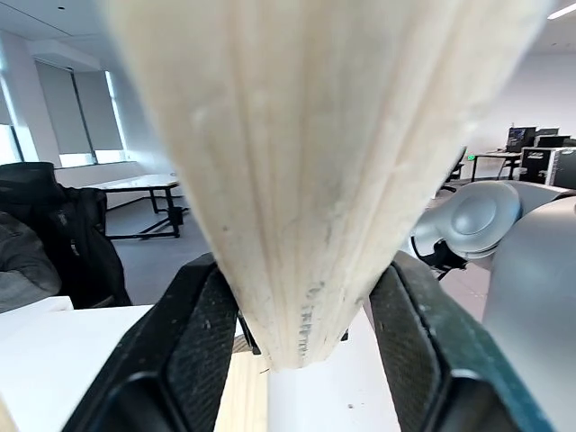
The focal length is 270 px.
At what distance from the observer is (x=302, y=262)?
6.2 centimetres

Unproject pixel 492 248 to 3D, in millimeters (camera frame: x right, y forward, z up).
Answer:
(175, 243, -14)

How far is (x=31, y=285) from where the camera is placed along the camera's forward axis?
2.323ft

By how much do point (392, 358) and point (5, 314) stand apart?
91.9 centimetres

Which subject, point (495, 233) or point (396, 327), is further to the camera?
point (495, 233)

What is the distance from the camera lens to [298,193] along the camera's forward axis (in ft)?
0.167

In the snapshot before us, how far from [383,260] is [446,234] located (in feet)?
0.817

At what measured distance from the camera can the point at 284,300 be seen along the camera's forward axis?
0.073 metres

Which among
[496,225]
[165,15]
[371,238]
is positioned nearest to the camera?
[165,15]

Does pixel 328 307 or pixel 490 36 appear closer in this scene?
pixel 490 36

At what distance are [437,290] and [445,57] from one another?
0.047m

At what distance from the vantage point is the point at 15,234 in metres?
0.760

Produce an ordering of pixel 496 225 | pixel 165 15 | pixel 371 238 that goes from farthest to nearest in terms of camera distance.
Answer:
pixel 496 225 → pixel 371 238 → pixel 165 15

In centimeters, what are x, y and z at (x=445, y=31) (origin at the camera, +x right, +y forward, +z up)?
(2.0, 3.6, 2.7)

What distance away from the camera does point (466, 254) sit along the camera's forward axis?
265mm

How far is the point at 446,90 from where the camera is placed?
0.041m

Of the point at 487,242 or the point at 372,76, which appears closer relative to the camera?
the point at 372,76

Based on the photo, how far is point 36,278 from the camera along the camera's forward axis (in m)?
0.727

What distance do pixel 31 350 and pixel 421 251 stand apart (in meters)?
0.708

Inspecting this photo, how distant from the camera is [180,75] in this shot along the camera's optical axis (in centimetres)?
3.7

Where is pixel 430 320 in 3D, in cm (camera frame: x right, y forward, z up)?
(2.8, 5.6, -1.8)

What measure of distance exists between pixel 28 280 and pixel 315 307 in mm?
953

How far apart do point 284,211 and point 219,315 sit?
0.119ft
